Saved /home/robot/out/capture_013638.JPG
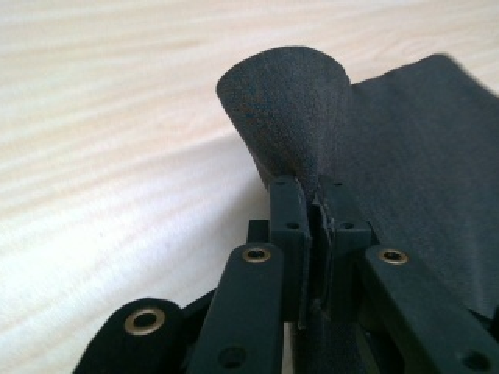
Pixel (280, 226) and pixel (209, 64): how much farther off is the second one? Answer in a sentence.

The depth gap between pixel (280, 226) and the farther pixel (209, 64) is 135 mm.

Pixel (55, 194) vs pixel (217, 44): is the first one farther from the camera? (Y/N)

N.

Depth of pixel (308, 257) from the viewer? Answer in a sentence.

The range from the camera to pixel (308, 257) is 81 mm.

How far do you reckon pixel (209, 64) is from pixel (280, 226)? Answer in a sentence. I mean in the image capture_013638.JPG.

The segment joining pixel (209, 64) and pixel (280, 226) has a length of 163 mm.

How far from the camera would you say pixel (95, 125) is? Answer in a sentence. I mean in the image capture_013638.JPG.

Measured from the camera, pixel (95, 125) is 183 mm away.

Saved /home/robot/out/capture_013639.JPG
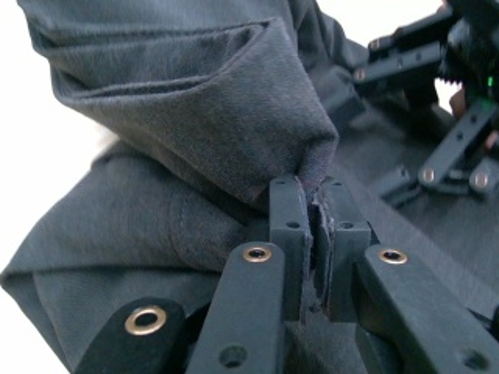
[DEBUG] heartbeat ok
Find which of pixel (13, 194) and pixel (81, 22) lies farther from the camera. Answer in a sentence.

Of the pair pixel (13, 194) and pixel (81, 22), the one farther out is pixel (13, 194).

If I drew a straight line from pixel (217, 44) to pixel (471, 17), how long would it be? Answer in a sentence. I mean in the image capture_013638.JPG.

From pixel (217, 44) to pixel (471, 17) it is 225 mm.

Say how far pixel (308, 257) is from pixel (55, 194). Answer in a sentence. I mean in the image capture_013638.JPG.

From pixel (308, 257) to pixel (55, 194) it is 131 mm.

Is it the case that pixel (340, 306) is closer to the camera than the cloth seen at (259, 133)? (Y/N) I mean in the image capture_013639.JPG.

Y.

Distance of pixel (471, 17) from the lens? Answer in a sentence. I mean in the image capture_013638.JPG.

The camera is separated from pixel (471, 17) by 276 mm.

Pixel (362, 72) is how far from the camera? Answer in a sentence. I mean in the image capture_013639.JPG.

The range from the camera to pixel (362, 72) is 199 mm.

